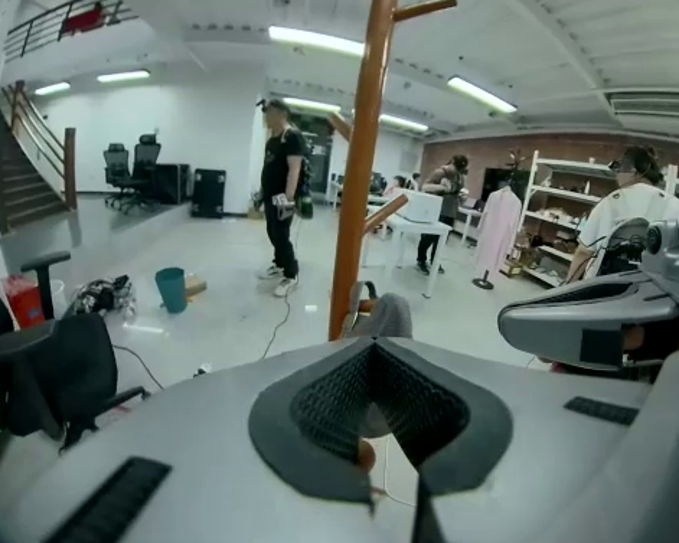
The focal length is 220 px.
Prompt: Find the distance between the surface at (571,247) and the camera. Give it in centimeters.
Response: 198.9 cm.

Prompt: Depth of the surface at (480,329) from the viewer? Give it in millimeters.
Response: 1648 mm.

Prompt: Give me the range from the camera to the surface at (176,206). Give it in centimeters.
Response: 302.0 cm.

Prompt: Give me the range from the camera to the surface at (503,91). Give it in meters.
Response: 1.981 m.

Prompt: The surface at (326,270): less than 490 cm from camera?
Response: Yes.

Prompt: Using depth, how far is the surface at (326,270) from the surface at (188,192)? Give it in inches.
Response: 122.2 in.

